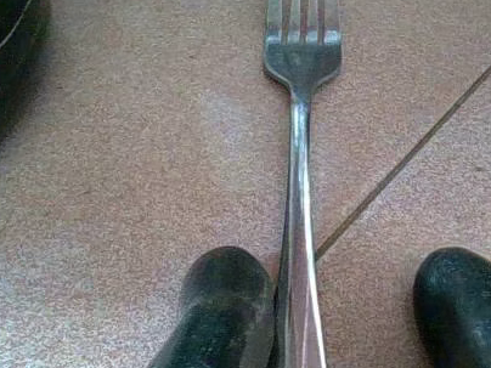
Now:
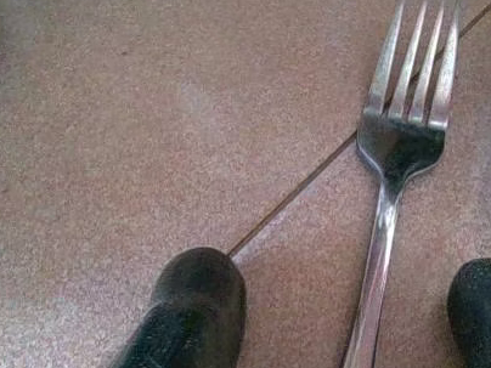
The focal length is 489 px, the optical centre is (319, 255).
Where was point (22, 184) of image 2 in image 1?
[103, 185]
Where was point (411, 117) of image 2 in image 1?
moved
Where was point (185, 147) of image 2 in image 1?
[261, 148]
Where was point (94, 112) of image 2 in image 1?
[167, 114]
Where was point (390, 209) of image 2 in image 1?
moved
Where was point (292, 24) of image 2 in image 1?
[355, 27]
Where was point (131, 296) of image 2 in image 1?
hidden
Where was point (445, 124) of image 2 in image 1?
moved
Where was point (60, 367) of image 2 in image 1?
hidden
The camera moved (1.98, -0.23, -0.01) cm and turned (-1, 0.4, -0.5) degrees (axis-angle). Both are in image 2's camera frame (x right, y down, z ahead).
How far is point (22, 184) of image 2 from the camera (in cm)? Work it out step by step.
Match in image 1: (103, 185)
Lens distortion: small
Corrected for the turn = (103, 185) rotated by (1, -0.4, 0.5) degrees = (99, 174)
Shift in x = 99 − 22 = 77 px
Pixels from centre = 99 − 319 = -220 px
Depth = (focal length × move right − pixels from centre × move ahead) ÷ shift = (489 × 1.98 − (-220) × (-0.01)) ÷ 77 = (968.22 − 2.2) ÷ 77 = 966.02 ÷ 77 = 12.5 cm
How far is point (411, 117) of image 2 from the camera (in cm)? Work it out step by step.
Match in image 1: it moved, so can't triangulate
Depth by eye ≈ 13.3 cm
